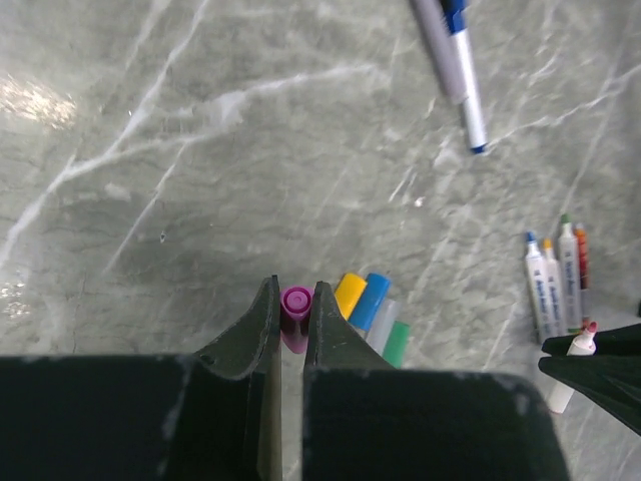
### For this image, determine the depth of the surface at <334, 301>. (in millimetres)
122 millimetres

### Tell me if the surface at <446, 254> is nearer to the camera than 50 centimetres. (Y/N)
Y

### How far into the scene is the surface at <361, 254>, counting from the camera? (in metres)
0.211 metres

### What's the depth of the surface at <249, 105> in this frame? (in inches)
6.6 inches

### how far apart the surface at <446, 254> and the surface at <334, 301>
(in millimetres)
149 millimetres

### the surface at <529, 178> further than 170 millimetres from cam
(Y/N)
Y

